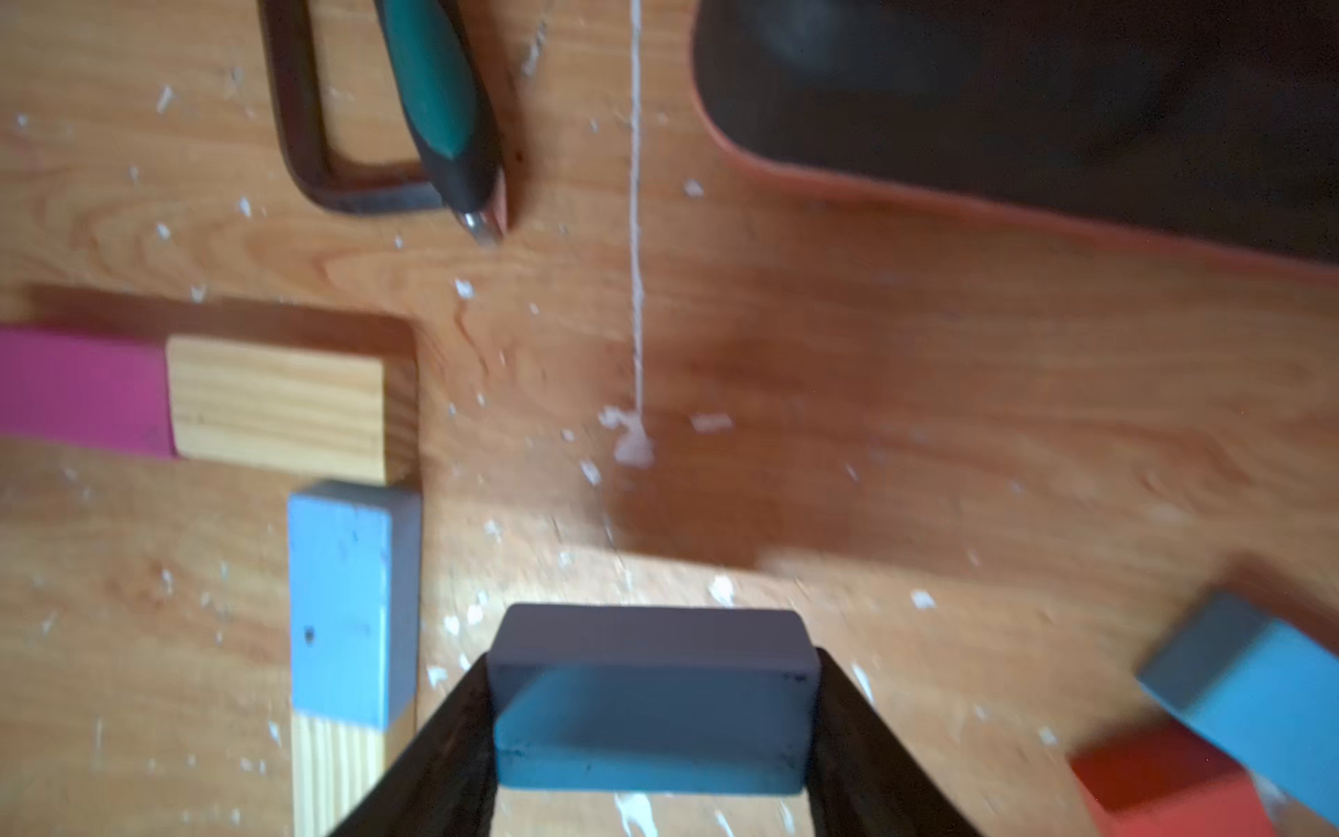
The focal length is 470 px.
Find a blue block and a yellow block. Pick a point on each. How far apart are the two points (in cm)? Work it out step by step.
Blue block: at (356, 527), depth ≈ 12.1 cm
Yellow block: at (300, 411), depth ≈ 11.8 cm
Difference across the image ≈ 3.1 cm
Depth difference = 12.1 − 11.8 = 0.3 cm
Total distance = √(difference across the image² + depth difference²) = √(3.1² + 0.3²) = 3.1 cm
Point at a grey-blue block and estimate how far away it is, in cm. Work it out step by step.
Position in the image: (639, 699)
Edge pixels: (491, 695), (815, 703)
Size in pixels = √((815 − 491)² + (703 − 695)²) = 324 px
Actual size ≈ 5.6 cm
Depth = focal length × actual size ÷ size in pixels = 470 × 5.6 ÷ 324 = 8.1 cm
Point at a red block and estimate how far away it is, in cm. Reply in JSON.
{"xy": [1160, 782], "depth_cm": 10.9}
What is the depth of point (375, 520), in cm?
12.1
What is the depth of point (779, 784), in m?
0.085
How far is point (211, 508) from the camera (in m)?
0.144
